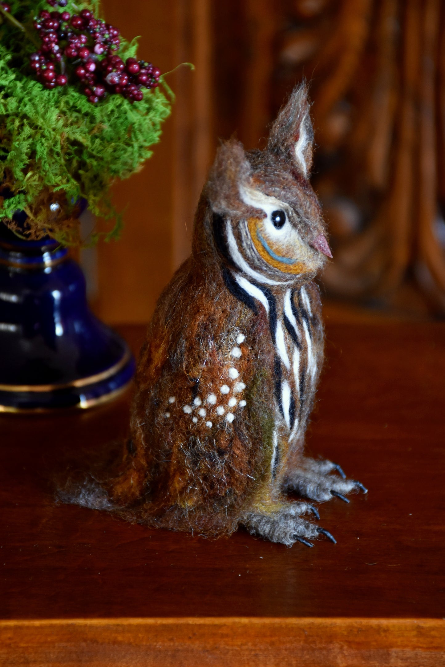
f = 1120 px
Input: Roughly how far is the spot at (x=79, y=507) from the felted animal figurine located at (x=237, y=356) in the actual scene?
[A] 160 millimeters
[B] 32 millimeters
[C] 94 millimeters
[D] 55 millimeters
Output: [C] 94 millimeters
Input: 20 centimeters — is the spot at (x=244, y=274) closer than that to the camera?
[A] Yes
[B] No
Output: [B] No
